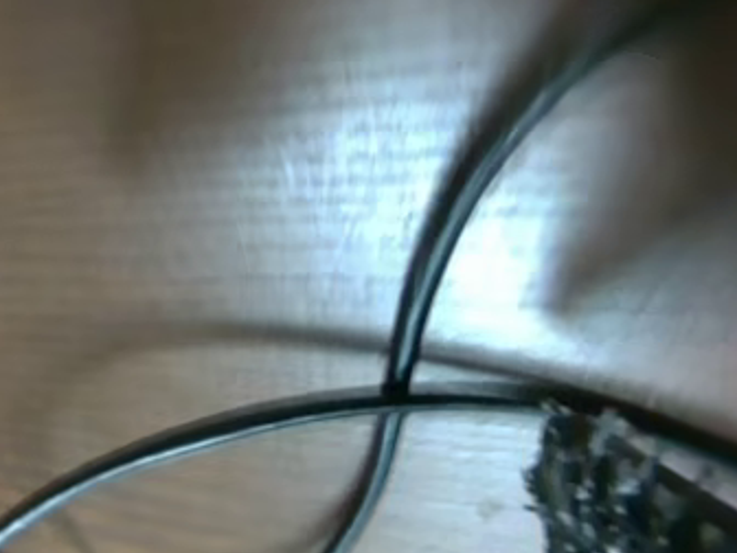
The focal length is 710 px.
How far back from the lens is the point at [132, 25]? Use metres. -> 0.093 metres.
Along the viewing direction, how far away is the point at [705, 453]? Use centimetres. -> That's 12.3 centimetres.
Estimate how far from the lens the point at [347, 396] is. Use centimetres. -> Somewhere near 13.1 centimetres.
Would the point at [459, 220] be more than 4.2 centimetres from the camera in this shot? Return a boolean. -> True
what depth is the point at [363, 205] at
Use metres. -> 0.105 metres.
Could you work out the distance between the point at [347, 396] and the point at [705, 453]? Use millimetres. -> My estimate is 56 millimetres.
